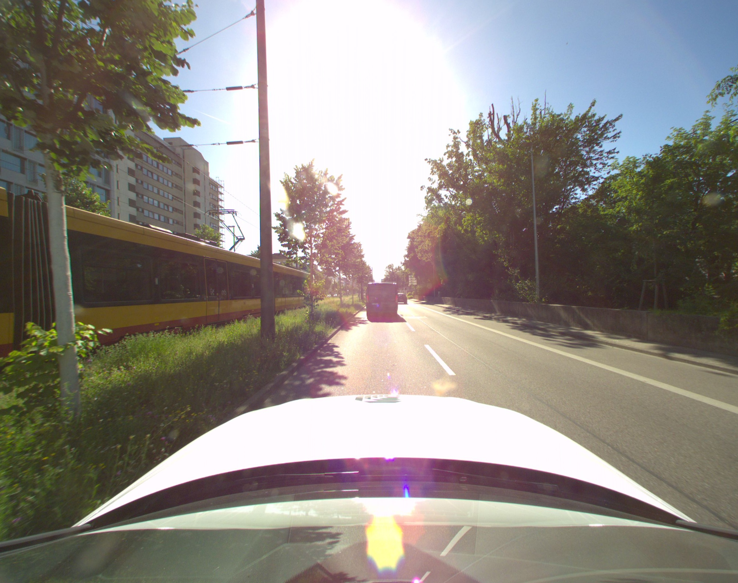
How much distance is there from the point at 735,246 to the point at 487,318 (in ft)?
30.2

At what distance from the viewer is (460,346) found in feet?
25.2

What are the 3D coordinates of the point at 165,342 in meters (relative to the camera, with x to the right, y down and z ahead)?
(-4.46, 1.12, 5.91)

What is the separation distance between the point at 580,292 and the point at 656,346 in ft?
22.7

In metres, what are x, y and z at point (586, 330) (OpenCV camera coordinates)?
(7.24, 1.37, 9.40)

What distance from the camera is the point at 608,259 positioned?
38.3 ft

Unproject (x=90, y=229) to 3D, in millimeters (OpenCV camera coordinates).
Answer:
(-6205, -1307, 6033)

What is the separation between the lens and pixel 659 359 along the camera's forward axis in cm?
588

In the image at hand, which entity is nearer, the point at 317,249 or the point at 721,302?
the point at 721,302

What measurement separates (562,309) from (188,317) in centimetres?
1377

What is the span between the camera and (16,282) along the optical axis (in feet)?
15.7

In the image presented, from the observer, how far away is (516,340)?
847 cm

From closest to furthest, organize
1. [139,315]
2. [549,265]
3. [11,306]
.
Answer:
1. [11,306]
2. [139,315]
3. [549,265]

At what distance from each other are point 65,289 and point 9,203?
3.92 meters

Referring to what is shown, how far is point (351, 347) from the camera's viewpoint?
298 inches

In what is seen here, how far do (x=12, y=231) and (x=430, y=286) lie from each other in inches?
1964

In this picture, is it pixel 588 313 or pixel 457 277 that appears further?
pixel 457 277

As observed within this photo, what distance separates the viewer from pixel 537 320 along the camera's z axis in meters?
12.8

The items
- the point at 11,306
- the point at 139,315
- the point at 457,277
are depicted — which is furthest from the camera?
the point at 457,277

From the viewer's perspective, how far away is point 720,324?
5.85 meters

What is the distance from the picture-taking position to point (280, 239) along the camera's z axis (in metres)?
12.6

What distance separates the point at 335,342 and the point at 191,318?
495cm
